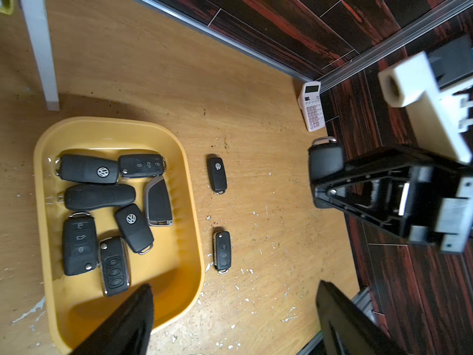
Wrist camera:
> What vertical correction in the tool frame aligns the tool tip with the black car key at (325, 159) in mm?
up by 18
> You're trying to reach the black car key at (325, 159). Move left or right?
right
